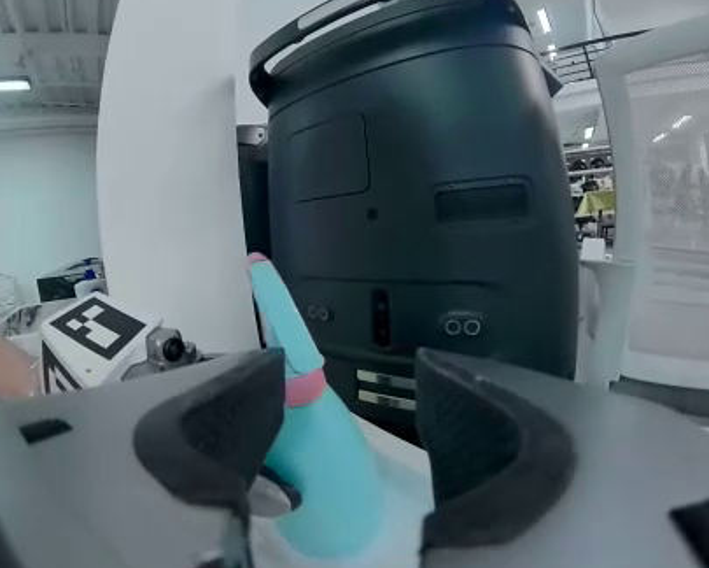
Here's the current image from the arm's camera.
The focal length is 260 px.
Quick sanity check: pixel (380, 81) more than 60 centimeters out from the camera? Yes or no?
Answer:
No
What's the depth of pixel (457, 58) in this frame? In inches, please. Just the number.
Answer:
10.0
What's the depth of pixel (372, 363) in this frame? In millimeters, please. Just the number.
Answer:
422
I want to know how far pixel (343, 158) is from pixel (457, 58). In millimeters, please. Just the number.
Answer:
214
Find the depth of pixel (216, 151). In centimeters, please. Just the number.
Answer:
39.1
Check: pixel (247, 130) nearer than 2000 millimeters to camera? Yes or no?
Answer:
Yes
